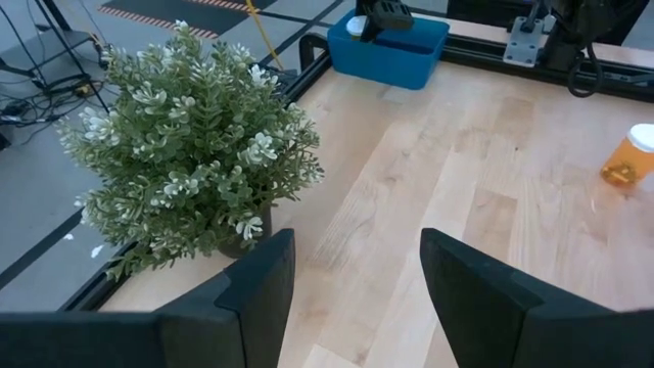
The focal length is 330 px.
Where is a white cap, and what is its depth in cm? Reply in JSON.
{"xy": [355, 25], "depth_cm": 56.2}
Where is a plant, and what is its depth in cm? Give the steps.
Position in the image: (196, 149)
Endpoints: (146, 49), (227, 241)
Size in pixels = √((227 − 146)² + (241 − 49)²) = 208 px
Physical size ≈ 14.1 cm
Depth = focal length × physical size / size in pixels = 330 × 14.1 / 208 = 22.4 cm
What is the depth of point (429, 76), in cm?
54.2
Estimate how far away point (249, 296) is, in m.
0.065
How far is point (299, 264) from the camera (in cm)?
35.0
